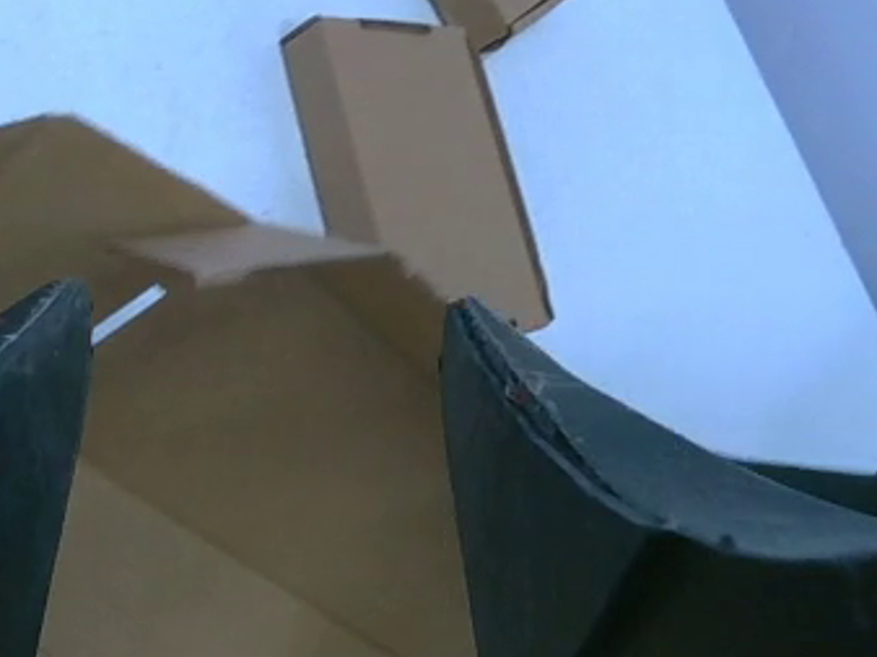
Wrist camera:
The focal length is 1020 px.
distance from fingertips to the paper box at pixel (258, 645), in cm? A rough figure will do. 20
